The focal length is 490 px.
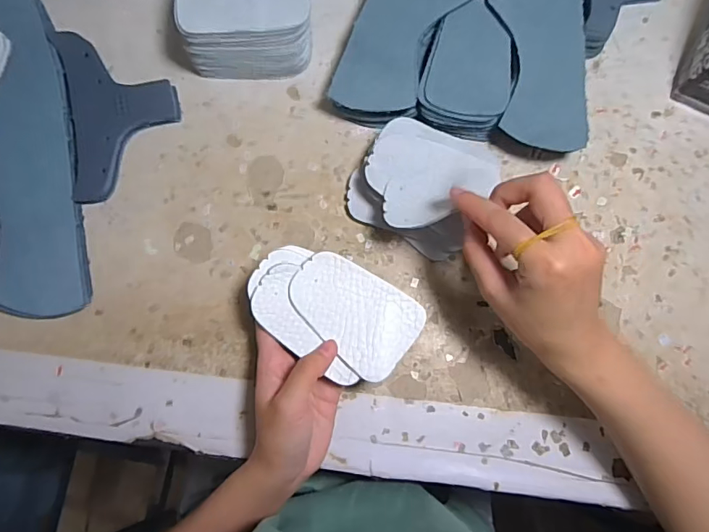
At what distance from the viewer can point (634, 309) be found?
0.391 metres

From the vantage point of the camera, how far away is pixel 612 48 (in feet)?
1.428

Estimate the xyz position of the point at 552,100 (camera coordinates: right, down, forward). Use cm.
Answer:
(15.4, -12.7, 39.4)

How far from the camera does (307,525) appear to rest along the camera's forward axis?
1.163ft

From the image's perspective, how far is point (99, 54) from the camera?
16.76 inches

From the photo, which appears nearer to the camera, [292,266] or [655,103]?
[292,266]

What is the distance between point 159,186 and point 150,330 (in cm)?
11.7

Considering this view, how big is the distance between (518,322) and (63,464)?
702 millimetres

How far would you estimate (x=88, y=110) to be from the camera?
0.410 metres

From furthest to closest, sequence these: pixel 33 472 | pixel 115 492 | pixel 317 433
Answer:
1. pixel 115 492
2. pixel 33 472
3. pixel 317 433

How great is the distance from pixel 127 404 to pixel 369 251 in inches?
8.79

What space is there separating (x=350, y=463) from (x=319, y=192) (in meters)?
0.218

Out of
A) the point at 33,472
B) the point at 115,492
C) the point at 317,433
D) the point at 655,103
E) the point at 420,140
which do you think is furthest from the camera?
the point at 115,492

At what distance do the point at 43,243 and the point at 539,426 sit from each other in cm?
41.4

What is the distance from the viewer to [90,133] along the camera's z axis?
406mm

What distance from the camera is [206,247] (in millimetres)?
397

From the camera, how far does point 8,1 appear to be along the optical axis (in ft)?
1.382

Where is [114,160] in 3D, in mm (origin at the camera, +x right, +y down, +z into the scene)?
(-194, -83, 407)

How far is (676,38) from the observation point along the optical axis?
434 mm

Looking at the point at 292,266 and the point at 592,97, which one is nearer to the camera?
the point at 292,266

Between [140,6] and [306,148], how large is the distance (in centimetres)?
19.5

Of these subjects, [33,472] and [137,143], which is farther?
[33,472]

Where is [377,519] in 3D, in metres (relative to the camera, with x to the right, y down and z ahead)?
(0.017, 0.191, 0.349)
